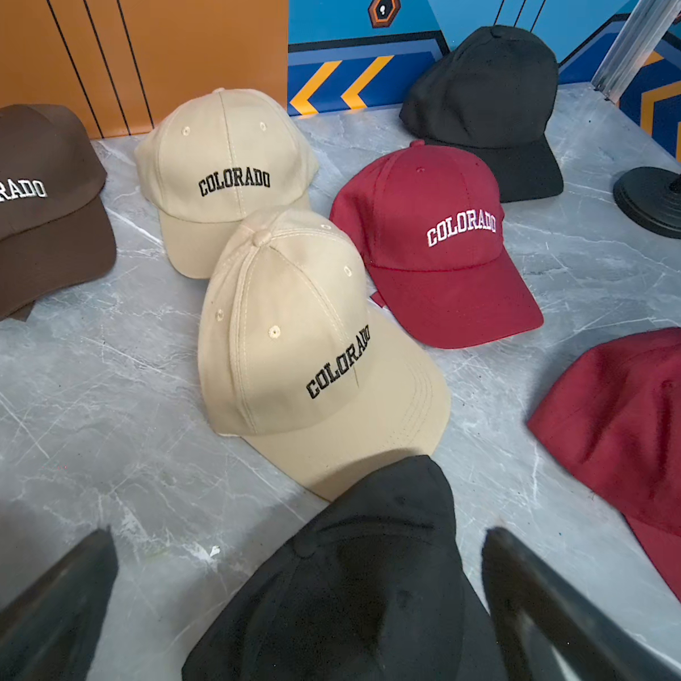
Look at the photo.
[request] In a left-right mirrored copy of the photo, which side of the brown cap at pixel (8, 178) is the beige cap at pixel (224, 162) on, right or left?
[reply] Left.
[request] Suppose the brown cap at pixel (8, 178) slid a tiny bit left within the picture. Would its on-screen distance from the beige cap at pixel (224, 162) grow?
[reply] Yes.
